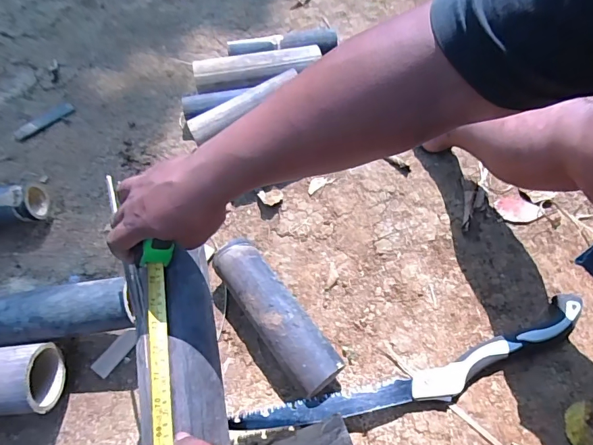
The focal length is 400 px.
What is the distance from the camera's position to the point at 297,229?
774 millimetres

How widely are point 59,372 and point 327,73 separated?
1.853 feet

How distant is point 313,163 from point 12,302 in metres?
0.51

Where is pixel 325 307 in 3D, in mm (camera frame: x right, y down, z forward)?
(51, 148, 690)

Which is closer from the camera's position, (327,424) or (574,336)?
(327,424)

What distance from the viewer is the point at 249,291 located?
0.63 meters

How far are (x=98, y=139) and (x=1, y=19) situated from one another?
0.70 m

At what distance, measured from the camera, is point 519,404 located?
1.870ft

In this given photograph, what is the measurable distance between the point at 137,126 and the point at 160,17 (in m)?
0.51

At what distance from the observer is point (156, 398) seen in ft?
1.28

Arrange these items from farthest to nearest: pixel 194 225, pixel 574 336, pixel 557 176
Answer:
pixel 574 336
pixel 557 176
pixel 194 225

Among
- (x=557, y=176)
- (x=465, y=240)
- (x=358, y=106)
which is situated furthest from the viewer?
(x=465, y=240)

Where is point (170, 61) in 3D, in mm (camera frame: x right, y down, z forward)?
(-336, -430, 1128)

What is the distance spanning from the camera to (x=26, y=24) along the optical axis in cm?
129.7

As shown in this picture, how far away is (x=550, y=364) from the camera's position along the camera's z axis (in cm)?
60.3

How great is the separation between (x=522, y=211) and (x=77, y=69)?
1158mm

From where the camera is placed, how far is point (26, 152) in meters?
0.96

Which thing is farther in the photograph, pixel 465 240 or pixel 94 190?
pixel 94 190

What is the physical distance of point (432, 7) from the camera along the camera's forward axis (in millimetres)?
275

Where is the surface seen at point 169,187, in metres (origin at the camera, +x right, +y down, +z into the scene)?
(-0.113, -0.031, 0.372)

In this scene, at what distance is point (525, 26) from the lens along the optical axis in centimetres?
23.4

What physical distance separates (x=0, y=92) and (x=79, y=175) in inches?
16.83

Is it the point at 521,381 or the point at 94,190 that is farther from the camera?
the point at 94,190
